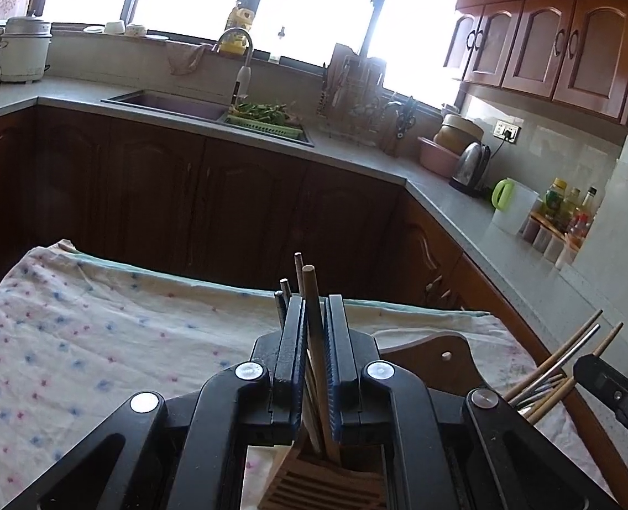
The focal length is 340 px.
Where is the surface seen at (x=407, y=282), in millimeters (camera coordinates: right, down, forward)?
(296, 91, 1061)

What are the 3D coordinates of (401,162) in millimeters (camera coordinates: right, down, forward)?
(393, -407, 1451)

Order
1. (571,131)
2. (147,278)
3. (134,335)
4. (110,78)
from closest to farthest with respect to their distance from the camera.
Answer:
(134,335) < (147,278) < (571,131) < (110,78)

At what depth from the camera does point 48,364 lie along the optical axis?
25.0cm

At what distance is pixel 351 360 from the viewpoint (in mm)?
88

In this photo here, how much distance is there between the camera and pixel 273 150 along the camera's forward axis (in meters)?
1.08

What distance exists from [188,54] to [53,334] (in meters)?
1.46

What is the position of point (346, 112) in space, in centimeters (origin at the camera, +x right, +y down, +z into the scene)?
(14.5, -61.7, 139.1)

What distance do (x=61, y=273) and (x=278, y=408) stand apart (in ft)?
1.39

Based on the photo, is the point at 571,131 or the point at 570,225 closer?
the point at 570,225

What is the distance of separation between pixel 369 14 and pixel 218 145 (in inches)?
46.47

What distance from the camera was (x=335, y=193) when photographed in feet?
3.88

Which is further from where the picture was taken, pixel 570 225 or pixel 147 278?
pixel 570 225

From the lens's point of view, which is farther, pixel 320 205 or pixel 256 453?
pixel 320 205

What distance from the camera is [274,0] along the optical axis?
4.546 ft

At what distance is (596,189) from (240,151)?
1246 millimetres

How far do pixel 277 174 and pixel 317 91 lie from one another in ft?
2.02

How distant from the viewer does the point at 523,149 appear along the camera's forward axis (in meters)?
1.27

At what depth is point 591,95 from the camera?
0.64m

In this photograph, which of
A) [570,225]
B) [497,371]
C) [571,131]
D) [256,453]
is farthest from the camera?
[571,131]

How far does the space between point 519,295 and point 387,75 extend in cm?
148.9

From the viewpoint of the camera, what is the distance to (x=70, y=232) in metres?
1.13

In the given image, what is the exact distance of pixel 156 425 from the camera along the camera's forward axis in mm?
61
